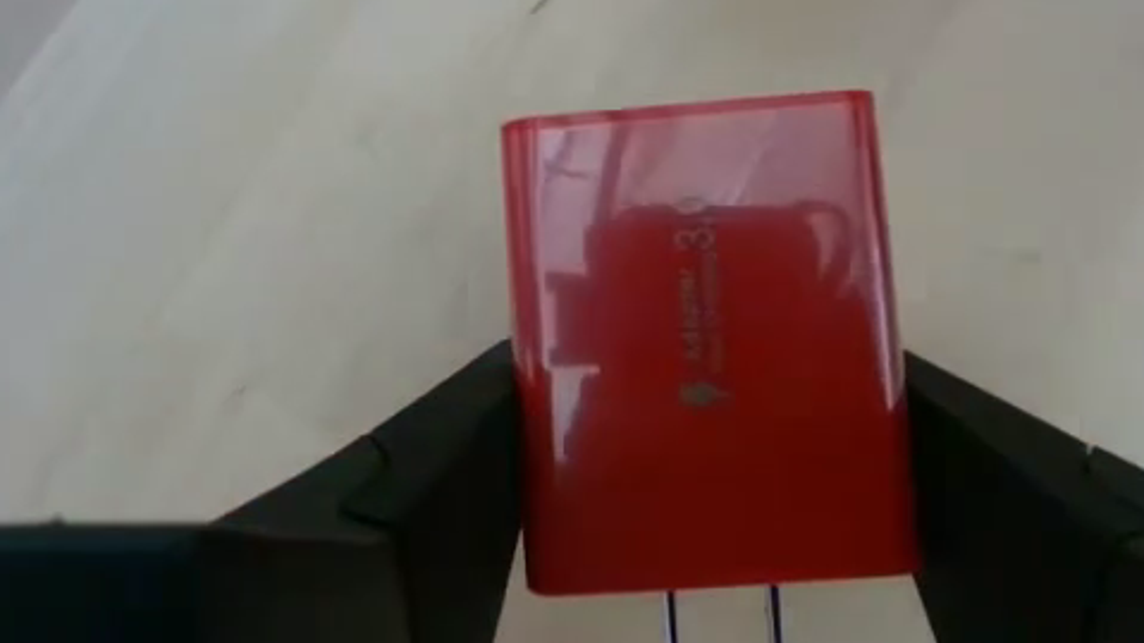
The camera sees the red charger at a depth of 88 mm.
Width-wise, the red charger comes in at 44 mm.
